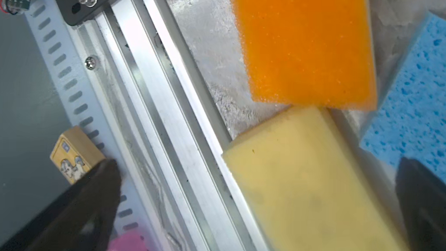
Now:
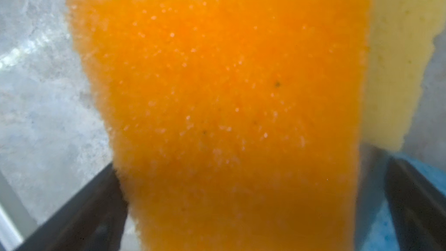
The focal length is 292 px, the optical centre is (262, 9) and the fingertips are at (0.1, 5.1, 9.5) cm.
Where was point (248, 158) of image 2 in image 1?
out of view
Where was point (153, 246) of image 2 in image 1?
[245, 35]
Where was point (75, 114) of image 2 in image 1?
out of view
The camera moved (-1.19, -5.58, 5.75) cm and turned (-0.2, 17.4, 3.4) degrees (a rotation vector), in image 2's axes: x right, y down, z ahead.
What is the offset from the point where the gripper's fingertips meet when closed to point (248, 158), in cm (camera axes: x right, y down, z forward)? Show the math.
Same point in image 1: out of view, so can't triangulate
Depth ≈ 7.8 cm
Right of the camera ≈ -0.4 cm
Down from the camera ≈ 3.7 cm
From the fingertips = (right, down, depth) − fingertips = (-0.4, 3.7, 7.8) − (0.1, 5.1, 9.5) = (-0.5, -1.4, -1.7) cm
If I closed now, would that point be between the fingertips? no
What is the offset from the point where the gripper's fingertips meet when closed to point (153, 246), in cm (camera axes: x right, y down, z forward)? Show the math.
Same point in image 1: (245, 35)
Lens distortion: small
Corrected for the turn = (245, 35) rotated by (0.2, -17.4, -3.4) degrees = (153, 39)
Disparity in y = 39 − 246 = -207 px
Pixels from centre = 39 − 9 = 30 px
Depth = (focal length × move down − pixels from centre × move ahead) / disparity = (292 × (-5.58) − 30 × 5.75) / (-207) = (-1629.36 − 172.5) / (-207) = -1801.86 / (-207) = 8.7 cm
Right of the camera ≈ -3.2 cm
Down from the camera ≈ 6.6 cm
From the fingertips = (right, down, depth) − fingertips = (-3.2, 6.6, 8.7) − (0.1, 5.1, 9.5) = (-3.3, 1.5, -0.8) cm
If I closed now, would that point be between the fingertips? maybe
